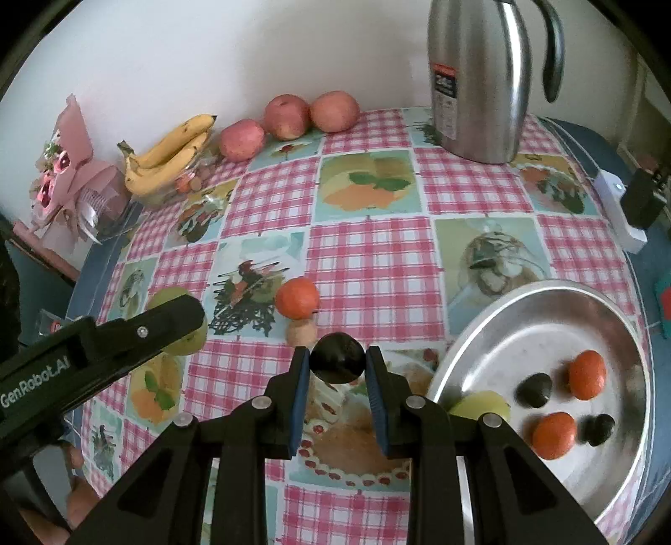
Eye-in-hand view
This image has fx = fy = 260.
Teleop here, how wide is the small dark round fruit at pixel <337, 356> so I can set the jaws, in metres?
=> 0.026 m, roughly.
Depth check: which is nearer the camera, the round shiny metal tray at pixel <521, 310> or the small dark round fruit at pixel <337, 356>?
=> The small dark round fruit is the nearer one.
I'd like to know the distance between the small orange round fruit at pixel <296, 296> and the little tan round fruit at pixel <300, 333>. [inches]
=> Just about 1.1 in.
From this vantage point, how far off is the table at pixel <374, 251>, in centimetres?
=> Somewhere near 23.5 cm.
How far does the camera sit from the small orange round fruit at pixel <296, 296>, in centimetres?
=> It's 20.1 cm away.
